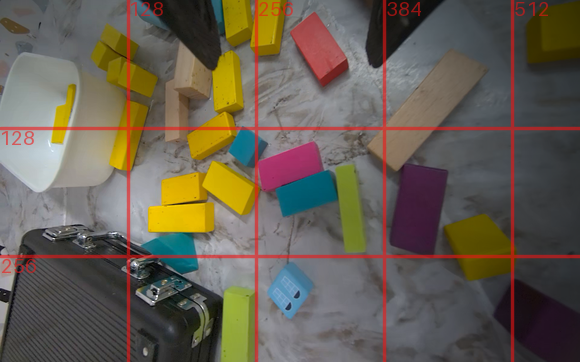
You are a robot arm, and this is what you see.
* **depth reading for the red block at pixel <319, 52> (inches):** 7.3
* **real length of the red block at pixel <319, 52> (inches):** 2.4
